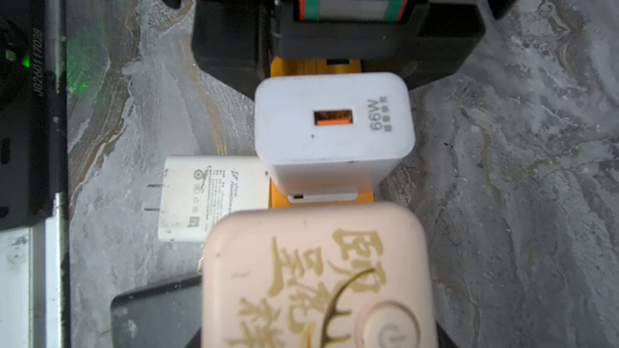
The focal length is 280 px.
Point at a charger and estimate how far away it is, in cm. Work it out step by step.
Pixel: (333, 124)
Opposite edges: (255, 140), (413, 134)
Apparent size = √((413 - 255)² + (140 - 134)²) = 158 px
Real size ≈ 4.3 cm
Depth = focal length × real size / apparent size = 280 × 4.3 / 158 = 7.6 cm
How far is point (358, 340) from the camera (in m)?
0.062
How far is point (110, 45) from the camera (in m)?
0.192
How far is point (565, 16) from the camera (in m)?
0.187
